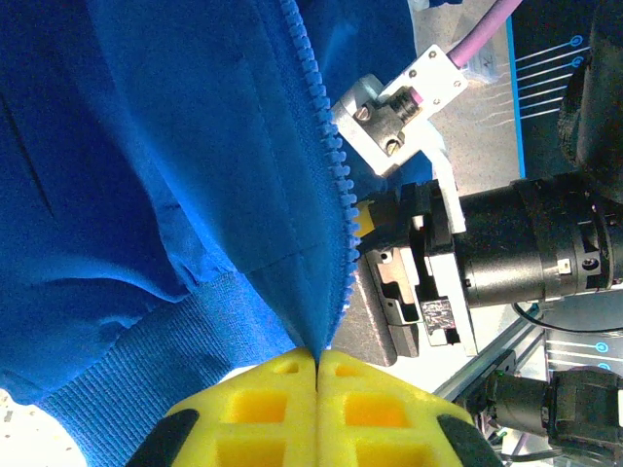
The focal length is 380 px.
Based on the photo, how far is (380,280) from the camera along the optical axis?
171 mm

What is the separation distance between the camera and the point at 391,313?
175mm

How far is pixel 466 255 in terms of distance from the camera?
0.171 meters

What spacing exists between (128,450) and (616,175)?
219 mm

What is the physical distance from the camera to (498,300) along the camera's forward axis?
0.575 ft

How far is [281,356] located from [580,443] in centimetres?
44.6

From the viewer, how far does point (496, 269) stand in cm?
16.8

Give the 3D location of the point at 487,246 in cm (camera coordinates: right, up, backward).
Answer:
(7.8, -0.6, -16.8)

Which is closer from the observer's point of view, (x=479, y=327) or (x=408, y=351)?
(x=408, y=351)

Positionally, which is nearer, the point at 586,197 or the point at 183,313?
the point at 586,197

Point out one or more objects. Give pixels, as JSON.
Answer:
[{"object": "zipper", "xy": [337, 174]}]

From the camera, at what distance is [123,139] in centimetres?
17.0

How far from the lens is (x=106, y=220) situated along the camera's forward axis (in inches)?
6.56

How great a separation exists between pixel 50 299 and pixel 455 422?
0.503 feet

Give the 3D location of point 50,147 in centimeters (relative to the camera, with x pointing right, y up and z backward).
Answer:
(-10.7, 3.5, -15.4)

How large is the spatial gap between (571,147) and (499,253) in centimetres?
5.0

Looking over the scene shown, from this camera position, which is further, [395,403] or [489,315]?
[489,315]

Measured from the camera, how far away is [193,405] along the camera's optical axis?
0.066 meters
